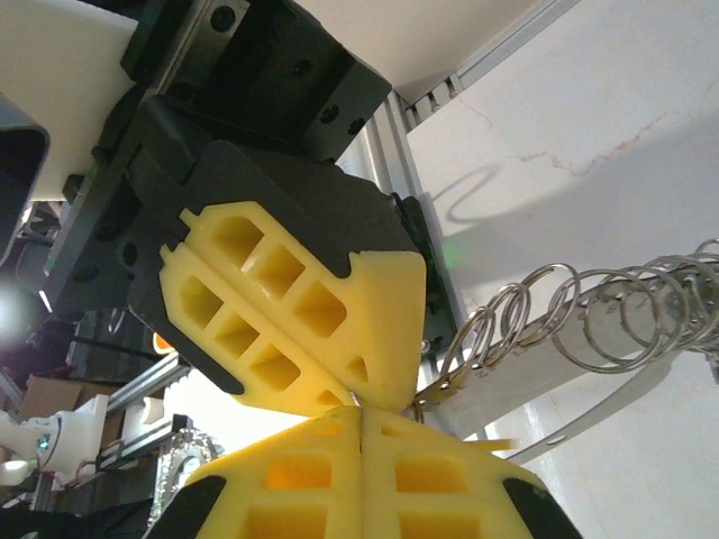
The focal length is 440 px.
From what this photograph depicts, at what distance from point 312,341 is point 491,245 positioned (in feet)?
1.240

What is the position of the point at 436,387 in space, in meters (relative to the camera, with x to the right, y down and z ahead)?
(0.020, 0.029, 0.109)

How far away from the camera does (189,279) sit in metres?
0.101

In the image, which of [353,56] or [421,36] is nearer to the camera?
[353,56]

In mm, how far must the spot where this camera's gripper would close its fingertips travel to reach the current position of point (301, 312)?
28

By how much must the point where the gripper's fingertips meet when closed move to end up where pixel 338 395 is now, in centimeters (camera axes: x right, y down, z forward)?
(-0.5, -0.6, 0.4)

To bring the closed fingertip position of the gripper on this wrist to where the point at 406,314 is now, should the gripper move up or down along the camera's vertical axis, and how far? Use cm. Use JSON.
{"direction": "up", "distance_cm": 2.3}

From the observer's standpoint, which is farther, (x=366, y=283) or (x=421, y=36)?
(x=421, y=36)

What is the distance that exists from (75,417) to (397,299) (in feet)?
3.225

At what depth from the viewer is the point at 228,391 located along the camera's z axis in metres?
0.106

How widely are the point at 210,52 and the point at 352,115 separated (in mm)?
47

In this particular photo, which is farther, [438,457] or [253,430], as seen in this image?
[253,430]

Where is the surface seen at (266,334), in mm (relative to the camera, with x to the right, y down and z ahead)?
(-20, 14, 99)

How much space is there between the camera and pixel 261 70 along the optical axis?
110 millimetres

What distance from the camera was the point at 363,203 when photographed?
0.117 metres

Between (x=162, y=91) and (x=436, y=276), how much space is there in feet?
1.275

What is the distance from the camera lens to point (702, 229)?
1.065 ft

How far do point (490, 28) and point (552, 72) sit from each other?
0.178 m

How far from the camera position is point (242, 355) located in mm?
103

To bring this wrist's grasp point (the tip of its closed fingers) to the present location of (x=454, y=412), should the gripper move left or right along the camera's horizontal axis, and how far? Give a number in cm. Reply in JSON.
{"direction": "right", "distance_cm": 2.3}

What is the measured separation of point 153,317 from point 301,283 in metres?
0.041

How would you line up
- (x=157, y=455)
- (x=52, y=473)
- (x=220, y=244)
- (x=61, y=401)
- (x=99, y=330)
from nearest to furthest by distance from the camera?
1. (x=220, y=244)
2. (x=157, y=455)
3. (x=52, y=473)
4. (x=61, y=401)
5. (x=99, y=330)

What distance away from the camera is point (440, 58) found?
2.059 ft

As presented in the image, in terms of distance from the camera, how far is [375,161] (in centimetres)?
60.9

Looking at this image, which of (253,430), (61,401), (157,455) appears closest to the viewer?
(253,430)

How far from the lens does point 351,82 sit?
4.93 inches

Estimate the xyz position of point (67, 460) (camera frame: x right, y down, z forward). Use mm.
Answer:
(-539, 357, 814)
